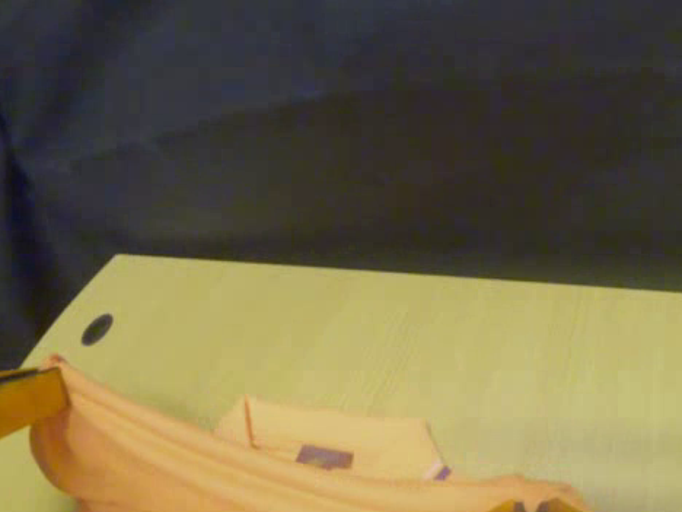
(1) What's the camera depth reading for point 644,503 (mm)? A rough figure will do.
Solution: 184 mm
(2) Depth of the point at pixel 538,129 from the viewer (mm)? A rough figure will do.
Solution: 307 mm
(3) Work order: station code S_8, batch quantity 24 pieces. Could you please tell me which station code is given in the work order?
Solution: The station code is S_8.
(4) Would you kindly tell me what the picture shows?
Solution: The picture shows orange cloth being held by grippers over a light-coloured table, with a dark backdrop behind it.
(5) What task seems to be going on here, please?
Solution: The grippers seem to be handling an orange garment, perhaps to fold it or spread it out.
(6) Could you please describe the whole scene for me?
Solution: A piece of orange fabric, which looks like a garment, is held up at the near edge of a pale, wood-look table. The table has a dark oval spot near its far left corner. Behind it hangs a dark cloth or curtain that fills the background.
